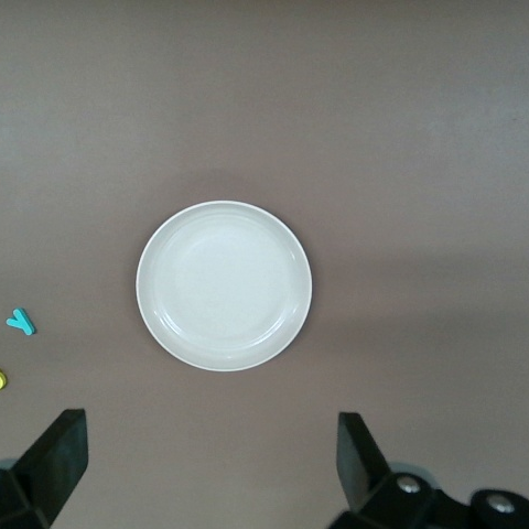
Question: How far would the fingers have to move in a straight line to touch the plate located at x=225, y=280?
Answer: 34 centimetres

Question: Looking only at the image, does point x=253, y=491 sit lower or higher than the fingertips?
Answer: lower

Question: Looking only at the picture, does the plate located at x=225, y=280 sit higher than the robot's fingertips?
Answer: yes

